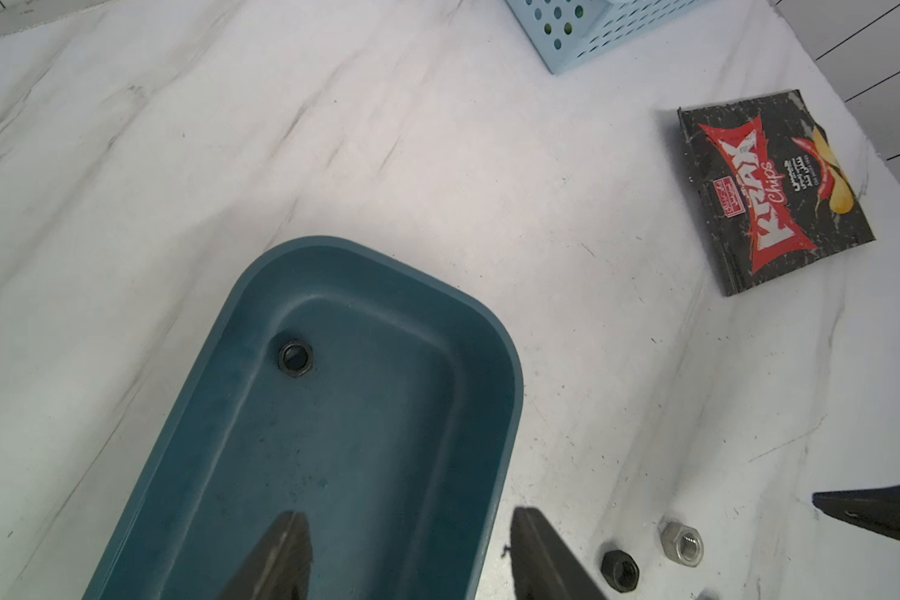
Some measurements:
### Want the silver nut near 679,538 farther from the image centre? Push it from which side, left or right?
left

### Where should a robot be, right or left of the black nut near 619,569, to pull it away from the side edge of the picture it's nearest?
left

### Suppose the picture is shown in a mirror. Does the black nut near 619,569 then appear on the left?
yes

